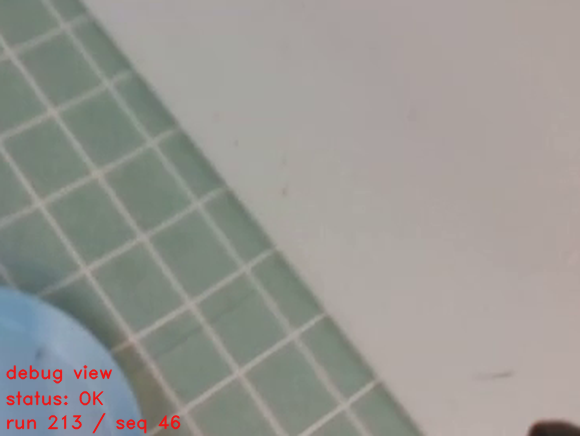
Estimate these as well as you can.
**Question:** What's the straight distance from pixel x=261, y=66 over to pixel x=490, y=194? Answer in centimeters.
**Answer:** 15.0 centimetres

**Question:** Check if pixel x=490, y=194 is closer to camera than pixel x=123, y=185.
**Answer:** yes

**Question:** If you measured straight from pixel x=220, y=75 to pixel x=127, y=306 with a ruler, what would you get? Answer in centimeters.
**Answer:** 14.3 centimetres

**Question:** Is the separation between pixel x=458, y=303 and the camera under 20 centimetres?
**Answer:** no

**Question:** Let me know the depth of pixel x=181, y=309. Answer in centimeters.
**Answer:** 55.4 centimetres

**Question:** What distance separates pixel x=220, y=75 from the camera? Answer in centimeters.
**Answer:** 54.7 centimetres

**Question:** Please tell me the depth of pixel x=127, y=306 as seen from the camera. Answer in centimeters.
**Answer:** 54.6 centimetres

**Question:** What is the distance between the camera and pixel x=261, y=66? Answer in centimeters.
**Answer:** 51.1 centimetres

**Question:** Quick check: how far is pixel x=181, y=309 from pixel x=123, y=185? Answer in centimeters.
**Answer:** 8.8 centimetres

